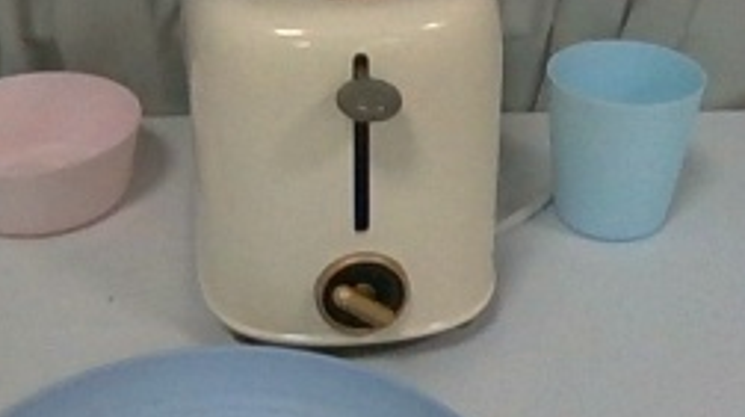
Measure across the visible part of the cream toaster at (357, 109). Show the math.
Real span ≈ 12.4 cm
Edges: (193, 109), (498, 109)
Span in the image = 498 − 193 = 305 px
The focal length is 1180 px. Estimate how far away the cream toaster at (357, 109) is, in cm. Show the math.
Depth = focal length × real span ÷ span in the image = 1180 × 12.4 ÷ 305 = 48.0 cm
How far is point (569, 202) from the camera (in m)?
0.602
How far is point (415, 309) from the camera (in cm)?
50.1
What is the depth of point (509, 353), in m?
0.524
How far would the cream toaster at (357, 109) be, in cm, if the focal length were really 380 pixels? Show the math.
Depth = focal length × real span ÷ span in the image = 380 × 12.4 ÷ 305 = 15.4 cm
